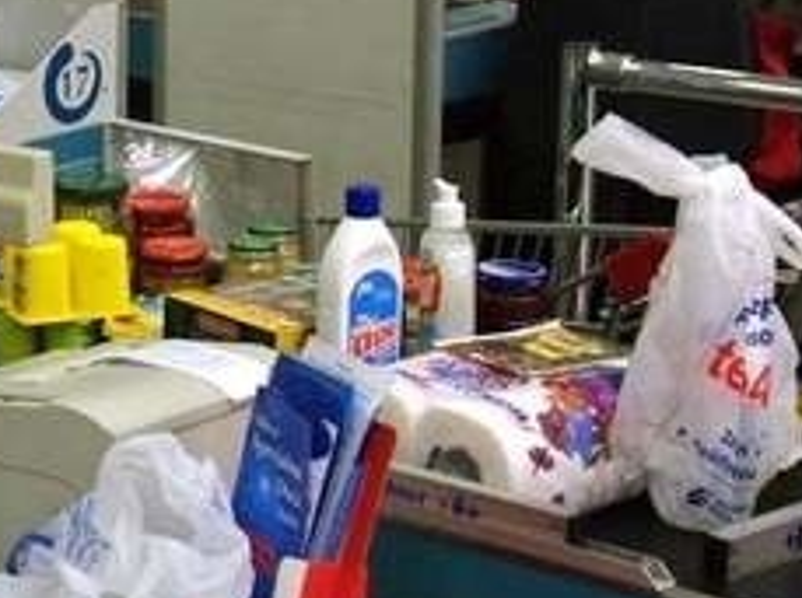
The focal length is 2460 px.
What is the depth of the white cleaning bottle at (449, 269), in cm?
242.4
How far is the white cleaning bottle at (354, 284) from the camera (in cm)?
216.0
